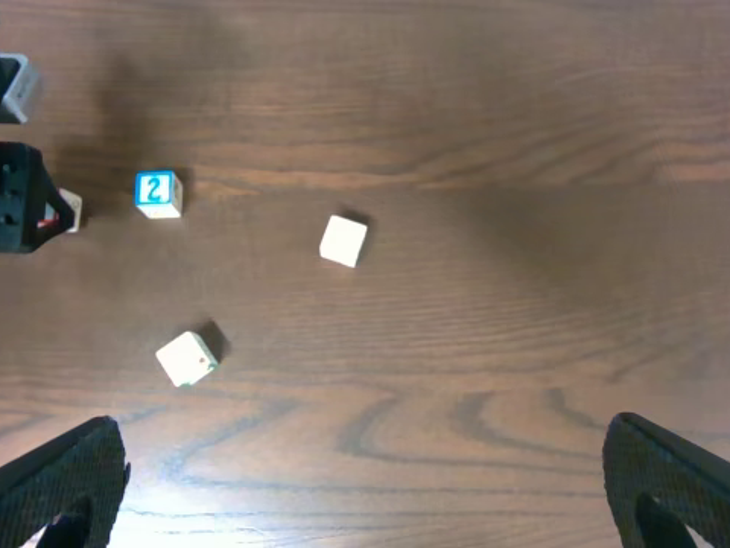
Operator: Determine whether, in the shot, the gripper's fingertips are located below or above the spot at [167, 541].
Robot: Above
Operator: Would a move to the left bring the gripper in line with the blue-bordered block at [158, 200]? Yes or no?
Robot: Yes
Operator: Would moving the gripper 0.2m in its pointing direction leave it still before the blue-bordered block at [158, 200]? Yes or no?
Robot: Yes
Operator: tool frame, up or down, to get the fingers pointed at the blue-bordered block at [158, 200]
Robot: Down
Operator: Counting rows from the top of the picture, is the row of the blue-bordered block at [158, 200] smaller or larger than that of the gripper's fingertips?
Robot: Smaller
